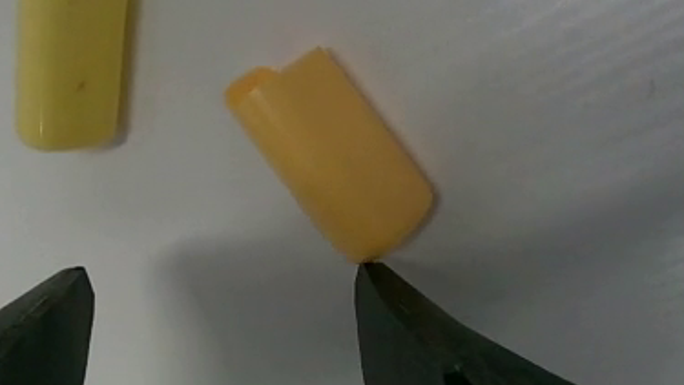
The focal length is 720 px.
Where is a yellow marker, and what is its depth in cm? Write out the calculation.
Position in the image: (72, 4)
Edge pixels: (19, 44), (125, 47)
Span in pixels = √((125 − 19)² + (47 − 44)²) = 106 px
True span ≈ 2.3 cm
Distance from the camera = focal length × true span ÷ span in pixels = 720 × 2.3 ÷ 106 = 15.6 cm
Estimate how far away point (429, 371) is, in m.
0.091
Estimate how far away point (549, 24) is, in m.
0.131
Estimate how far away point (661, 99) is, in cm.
12.8
